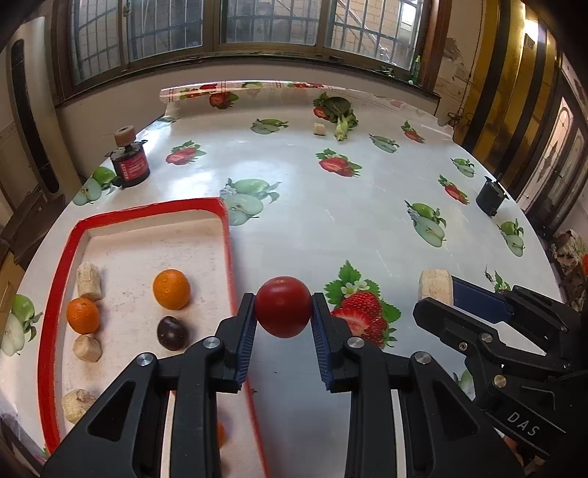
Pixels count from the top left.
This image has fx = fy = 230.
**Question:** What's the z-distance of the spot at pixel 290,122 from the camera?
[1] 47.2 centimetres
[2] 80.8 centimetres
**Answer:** [1]

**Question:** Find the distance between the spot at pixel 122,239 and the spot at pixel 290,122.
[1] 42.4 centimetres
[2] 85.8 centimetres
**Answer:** [1]

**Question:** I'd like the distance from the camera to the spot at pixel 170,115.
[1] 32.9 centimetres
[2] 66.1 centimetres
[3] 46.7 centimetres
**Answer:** [3]

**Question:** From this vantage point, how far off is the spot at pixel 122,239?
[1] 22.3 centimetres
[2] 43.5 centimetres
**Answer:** [1]

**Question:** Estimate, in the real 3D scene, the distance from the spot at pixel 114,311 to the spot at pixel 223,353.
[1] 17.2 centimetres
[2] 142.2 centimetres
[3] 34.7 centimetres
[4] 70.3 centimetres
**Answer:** [1]

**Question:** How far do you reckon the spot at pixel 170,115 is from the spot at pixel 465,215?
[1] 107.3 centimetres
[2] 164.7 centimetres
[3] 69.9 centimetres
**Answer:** [3]

